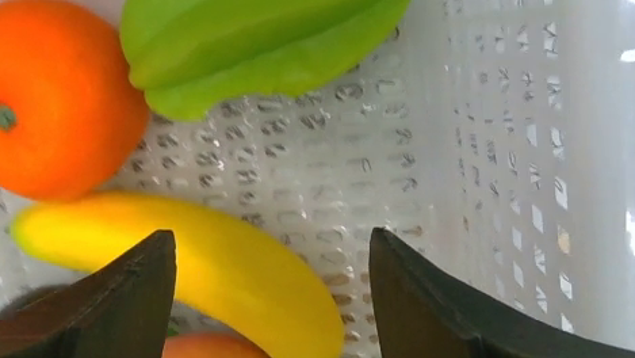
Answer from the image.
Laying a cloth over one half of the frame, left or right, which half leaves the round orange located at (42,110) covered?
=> Left
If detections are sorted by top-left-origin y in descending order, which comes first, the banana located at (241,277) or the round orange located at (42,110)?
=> The banana
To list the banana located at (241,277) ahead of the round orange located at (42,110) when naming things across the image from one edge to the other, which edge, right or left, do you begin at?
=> Right
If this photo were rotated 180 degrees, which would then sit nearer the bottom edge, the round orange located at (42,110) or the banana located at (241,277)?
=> The round orange
